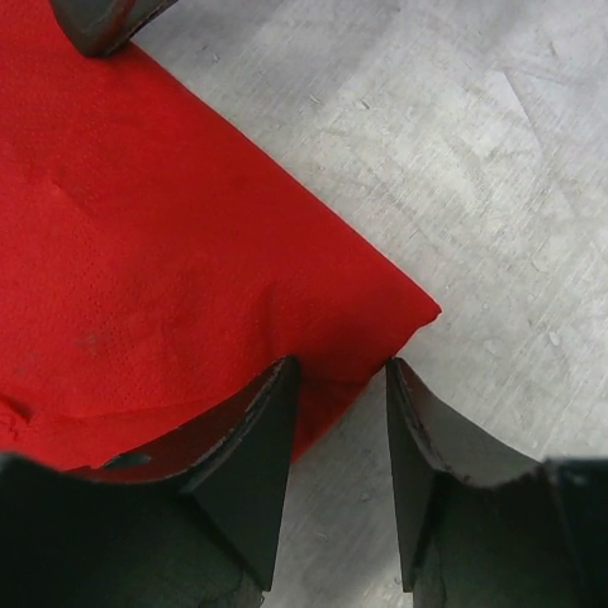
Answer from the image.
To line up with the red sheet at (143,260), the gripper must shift left.
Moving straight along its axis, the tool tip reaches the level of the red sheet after 2.2 cm.
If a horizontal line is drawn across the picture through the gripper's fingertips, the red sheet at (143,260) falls above it.
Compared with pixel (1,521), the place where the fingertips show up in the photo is higher.
